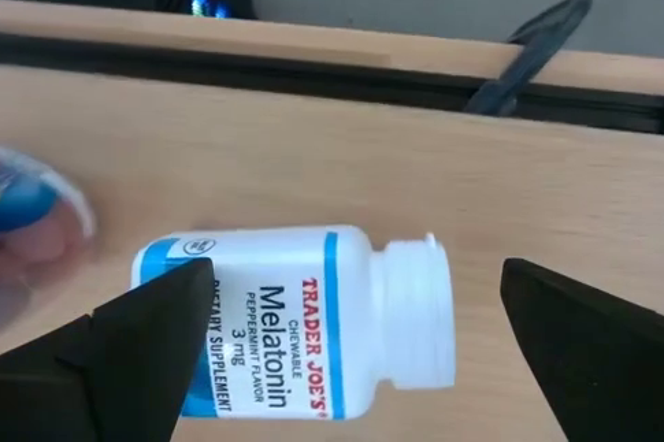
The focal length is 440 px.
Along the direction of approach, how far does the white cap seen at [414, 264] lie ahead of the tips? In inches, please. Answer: 0.3 in
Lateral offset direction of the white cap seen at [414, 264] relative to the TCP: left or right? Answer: Right
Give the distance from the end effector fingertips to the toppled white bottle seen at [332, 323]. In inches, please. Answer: 0.6 in
